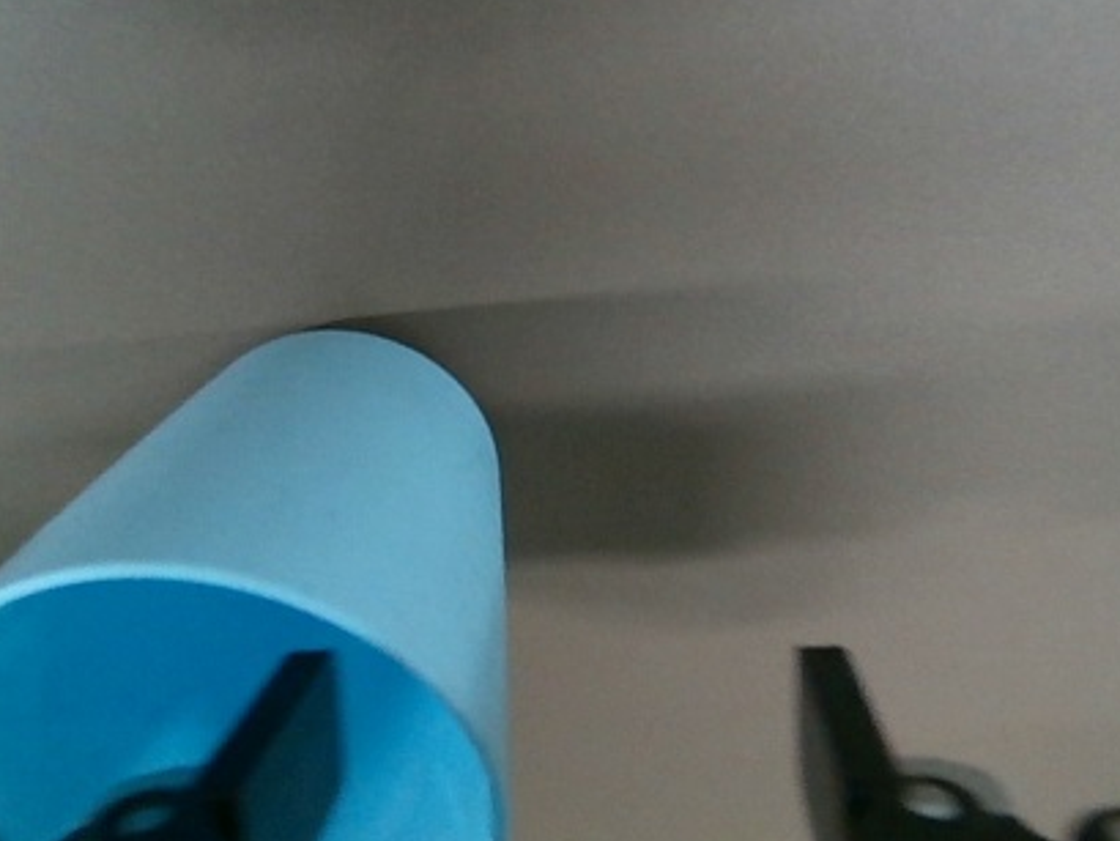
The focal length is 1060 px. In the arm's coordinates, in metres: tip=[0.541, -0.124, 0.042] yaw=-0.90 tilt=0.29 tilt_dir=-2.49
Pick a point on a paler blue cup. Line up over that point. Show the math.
Paler blue cup: pixel (308, 505)
Spot straight below the gripper: (583, 502)
Gap right in the image ≈ -0.032 m
Gap up in the image ≈ 0.040 m
Image right, in the arm's axes = (cos(yaw), sin(yaw)) = (cos(-0.90), sin(-0.90)) = (0.622, -0.783)
Image up, in the arm's axes = (-sin(yaw), cos(yaw)) = (0.783, 0.622)
Move = gap right × image right + gap up × image up = -0.032 × (0.622, -0.783) + 0.040 × (0.783, 0.622) = (0.011, 0.050) m
Target = tip + move = (0.541, -0.124) + (0.011, 0.050) = (0.552, -0.074) m
Distance to move = √(0.011² + 0.050²) = 0.051 m
Already lined up (within 0.02 m)? 0.051 ≥ 0.02, so no
